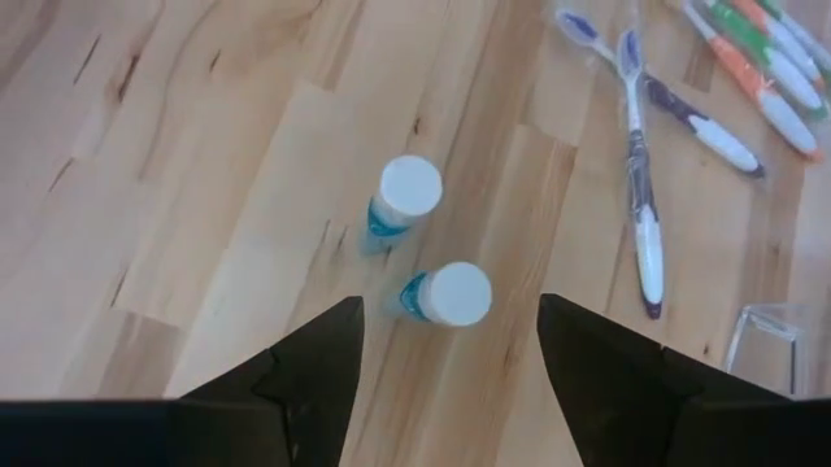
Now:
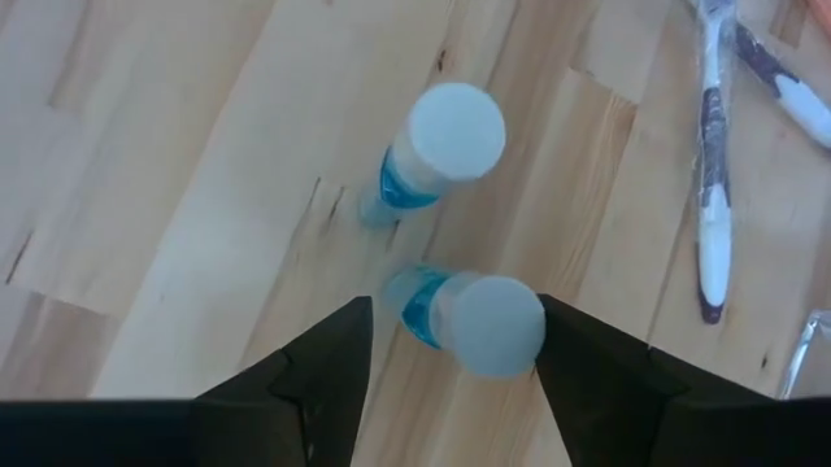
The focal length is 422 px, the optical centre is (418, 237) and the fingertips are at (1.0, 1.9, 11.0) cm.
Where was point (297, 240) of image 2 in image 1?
[315, 266]
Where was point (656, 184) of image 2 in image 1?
[596, 208]
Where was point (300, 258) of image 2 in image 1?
[317, 279]
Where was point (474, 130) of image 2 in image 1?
[422, 184]
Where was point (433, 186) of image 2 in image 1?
[401, 220]
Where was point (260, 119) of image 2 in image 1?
[284, 179]
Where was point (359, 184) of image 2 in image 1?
[358, 223]
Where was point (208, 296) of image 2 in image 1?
[250, 310]
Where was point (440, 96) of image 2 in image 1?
[397, 165]
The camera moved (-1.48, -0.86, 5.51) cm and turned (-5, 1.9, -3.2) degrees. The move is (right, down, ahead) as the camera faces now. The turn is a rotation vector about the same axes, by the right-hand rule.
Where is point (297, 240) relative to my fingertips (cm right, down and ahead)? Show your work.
In image 1: (315, 266)
Lens distortion: small
Corrected for the turn = (315, 266) rotated by (5, -1.9, 3.2) degrees = (300, 223)
Disparity in y = 223 - 240 = -17 px
Pixels from centre = 223 - 237 = -14 px
Depth = (focal length * move down - pixels from centre * move ahead) / disparity = (422 * (-0.86) - (-14) * 5.51) / (-17) = (-362.92 - (-77.14)) / (-17) = -285.78 / (-17) = 16.8 cm
Right of the camera = (x - centre x) * depth / focal length = (297 - 418) * 16.8 / 422 = -4.8 cm
Down from the camera = (y - centre y) * depth / focal length = (240 - 237) * 16.8 / 422 = 0.1 cm
From the fingertips = (right, down, depth) - fingertips = (-4.8, 0.1, 16.8) - (1.0, 1.9, 11.0) = (-5.8, -1.8, 5.8) cm
Between the fingers? no
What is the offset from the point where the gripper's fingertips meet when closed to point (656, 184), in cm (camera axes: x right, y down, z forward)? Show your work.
In image 1: (596, 208)
Lens distortion: small
Corrected for the turn = (596, 208) rotated by (5, -1.9, 3.2) degrees = (584, 181)
Disparity in x = 584 - 656 = -72 px
Pixels from centre = 584 - 418 = 166 px
Depth = (focal length * move right - pixels from centre * move ahead) / disparity = (422 * (-1.48) - 166 * 5.51) / (-72) = (-624.56 - 914.66) / (-72) = -1539.22 / (-72) = 21.4 cm
Right of the camera = (x - centre x) * depth / focal length = (656 - 418) * 21.4 / 422 = 12.1 cm
Down from the camera = (y - centre y) * depth / focal length = (184 - 237) * 21.4 / 422 = -2.7 cm
From the fingertips = (right, down, depth) - fingertips = (12.1, -2.7, 21.4) - (1.0, 1.9, 11.0) = (11.1, -4.6, 10.4) cm
Between the fingers? no
